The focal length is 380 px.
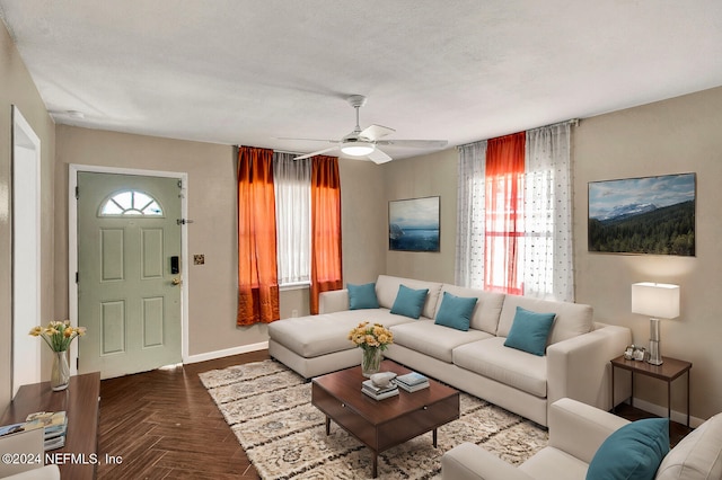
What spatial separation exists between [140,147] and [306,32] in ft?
9.88

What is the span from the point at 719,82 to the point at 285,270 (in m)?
4.65

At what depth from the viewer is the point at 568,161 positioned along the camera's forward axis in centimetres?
380

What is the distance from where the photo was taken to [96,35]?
210 centimetres

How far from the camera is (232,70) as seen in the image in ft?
8.38

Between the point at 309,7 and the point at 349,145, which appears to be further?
the point at 349,145

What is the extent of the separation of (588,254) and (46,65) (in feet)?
15.0

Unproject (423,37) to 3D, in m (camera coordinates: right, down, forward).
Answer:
(0.35, -1.13, 2.14)

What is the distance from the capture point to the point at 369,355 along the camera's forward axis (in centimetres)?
299

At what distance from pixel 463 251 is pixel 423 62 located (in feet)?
9.59

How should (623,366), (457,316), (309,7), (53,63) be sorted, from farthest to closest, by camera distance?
(457,316) > (623,366) > (53,63) > (309,7)

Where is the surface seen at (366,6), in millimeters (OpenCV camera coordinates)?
(24, -1119, 1830)

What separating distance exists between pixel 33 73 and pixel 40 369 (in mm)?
2088

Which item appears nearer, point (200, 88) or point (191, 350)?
point (200, 88)

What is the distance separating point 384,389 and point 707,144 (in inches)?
121

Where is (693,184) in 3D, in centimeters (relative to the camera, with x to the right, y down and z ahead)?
(260, -44, 300)

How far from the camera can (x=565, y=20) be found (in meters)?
1.96

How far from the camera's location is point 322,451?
2.64 metres

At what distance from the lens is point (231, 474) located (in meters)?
2.43

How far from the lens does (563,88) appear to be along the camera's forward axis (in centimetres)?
291

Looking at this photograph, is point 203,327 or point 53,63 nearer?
point 53,63

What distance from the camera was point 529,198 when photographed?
4172 mm

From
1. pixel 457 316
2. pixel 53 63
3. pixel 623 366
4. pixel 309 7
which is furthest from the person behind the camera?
pixel 457 316
